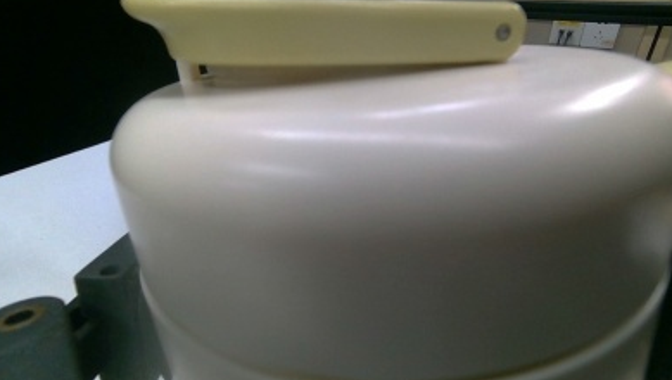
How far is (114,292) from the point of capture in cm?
6.5

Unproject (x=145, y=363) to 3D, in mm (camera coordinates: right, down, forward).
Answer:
(-37, 34, 74)

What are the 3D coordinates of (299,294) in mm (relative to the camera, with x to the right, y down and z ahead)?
(-5, 13, 49)

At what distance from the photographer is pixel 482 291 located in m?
0.048

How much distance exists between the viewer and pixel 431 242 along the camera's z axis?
0.045 m

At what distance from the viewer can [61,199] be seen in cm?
31.4

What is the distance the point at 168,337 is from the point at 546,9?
141.1 centimetres

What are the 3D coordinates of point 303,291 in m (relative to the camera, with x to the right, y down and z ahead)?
(-0.004, 0.013, 0.049)

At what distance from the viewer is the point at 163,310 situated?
0.210 ft

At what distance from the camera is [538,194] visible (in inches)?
1.76

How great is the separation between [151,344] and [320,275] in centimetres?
4.5

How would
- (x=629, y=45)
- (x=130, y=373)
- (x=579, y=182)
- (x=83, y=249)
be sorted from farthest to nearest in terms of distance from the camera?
(x=629, y=45)
(x=83, y=249)
(x=130, y=373)
(x=579, y=182)

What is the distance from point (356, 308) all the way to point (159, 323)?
3.8cm

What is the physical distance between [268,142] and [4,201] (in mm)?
377

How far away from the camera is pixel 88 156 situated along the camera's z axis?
384mm

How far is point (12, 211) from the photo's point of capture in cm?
30.2

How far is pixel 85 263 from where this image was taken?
0.801 ft

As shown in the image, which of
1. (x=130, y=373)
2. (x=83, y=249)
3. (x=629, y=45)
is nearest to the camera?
(x=130, y=373)

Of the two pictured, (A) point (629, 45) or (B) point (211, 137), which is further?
(A) point (629, 45)

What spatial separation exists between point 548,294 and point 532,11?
1.396 metres

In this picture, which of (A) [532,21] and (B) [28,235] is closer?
(B) [28,235]

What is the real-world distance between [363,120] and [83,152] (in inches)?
17.13

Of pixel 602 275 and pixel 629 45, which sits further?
pixel 629 45
